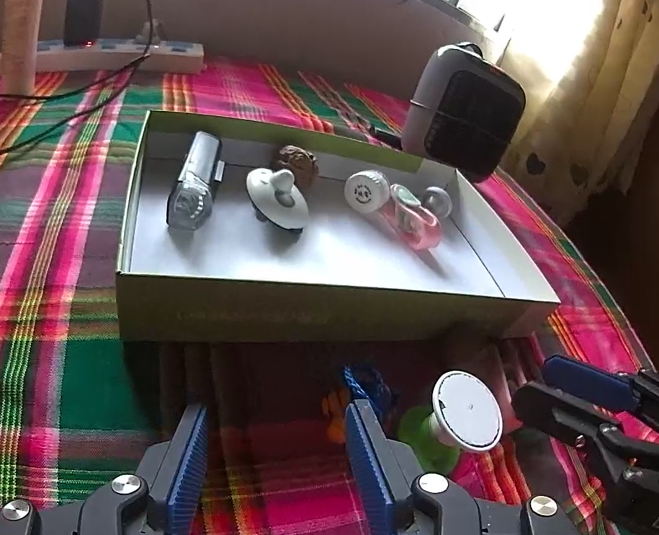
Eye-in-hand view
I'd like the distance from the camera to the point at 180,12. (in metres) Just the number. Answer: 0.445
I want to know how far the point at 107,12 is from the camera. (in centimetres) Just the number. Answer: 39.6
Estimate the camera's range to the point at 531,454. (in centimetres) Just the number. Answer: 16.2
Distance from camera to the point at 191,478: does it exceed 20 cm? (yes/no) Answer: No
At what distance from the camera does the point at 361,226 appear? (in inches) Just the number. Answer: 9.6
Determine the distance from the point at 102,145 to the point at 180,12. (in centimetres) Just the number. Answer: 38.4
